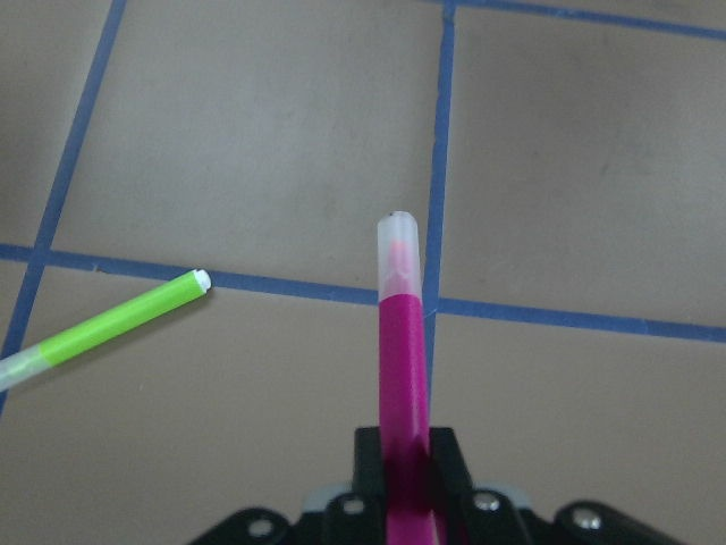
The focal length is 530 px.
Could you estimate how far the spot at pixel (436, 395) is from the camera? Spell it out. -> thirty-one centimetres
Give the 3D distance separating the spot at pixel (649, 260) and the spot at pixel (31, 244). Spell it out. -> thirty-nine centimetres
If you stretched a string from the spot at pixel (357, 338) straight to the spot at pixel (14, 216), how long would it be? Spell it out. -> twenty-three centimetres
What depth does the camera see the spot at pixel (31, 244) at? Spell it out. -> thirty-three centimetres
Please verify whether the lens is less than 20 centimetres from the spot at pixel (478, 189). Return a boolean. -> false
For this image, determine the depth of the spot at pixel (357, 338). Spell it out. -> thirty-two centimetres
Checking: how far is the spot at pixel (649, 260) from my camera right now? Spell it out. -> thirty-four centimetres
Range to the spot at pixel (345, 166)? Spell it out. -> thirty-six centimetres
